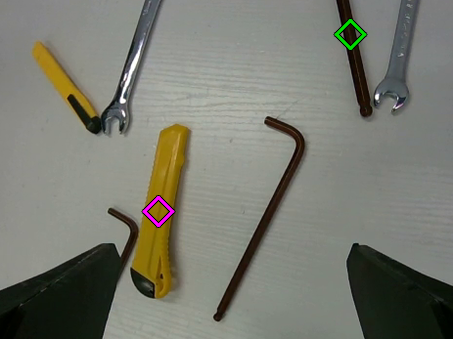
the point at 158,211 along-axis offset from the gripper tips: 9.2 centimeters
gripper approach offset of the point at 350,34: 16.0 centimeters
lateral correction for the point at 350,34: right
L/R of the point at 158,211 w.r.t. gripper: left
